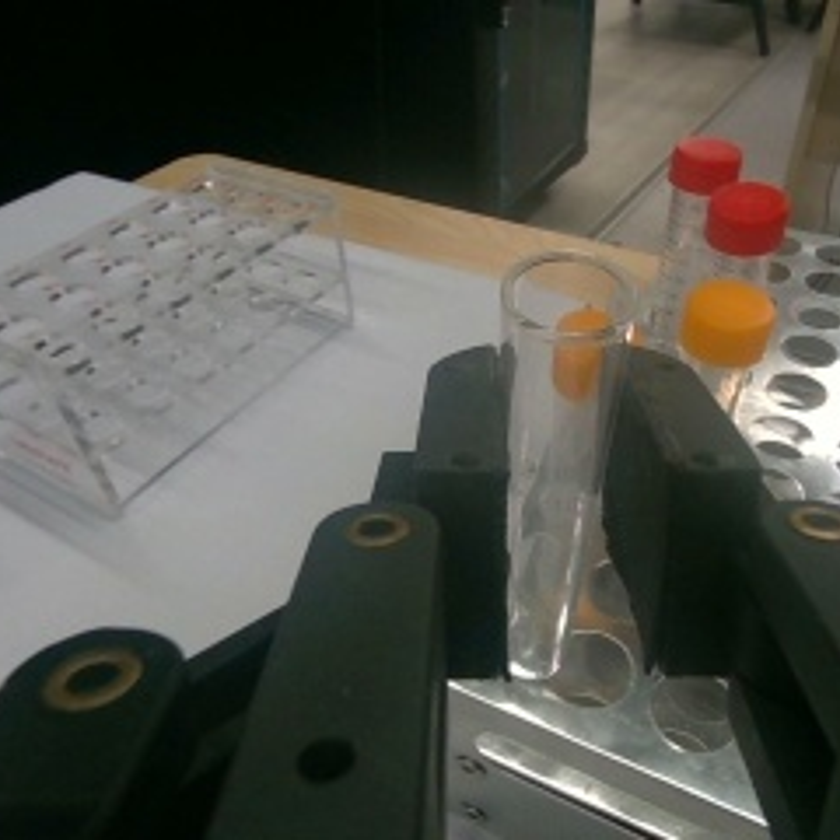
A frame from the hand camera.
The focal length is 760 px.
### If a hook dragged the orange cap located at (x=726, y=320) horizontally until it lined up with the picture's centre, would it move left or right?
left

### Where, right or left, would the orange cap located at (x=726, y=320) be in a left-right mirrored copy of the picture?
left

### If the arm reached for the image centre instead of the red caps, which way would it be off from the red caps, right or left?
left

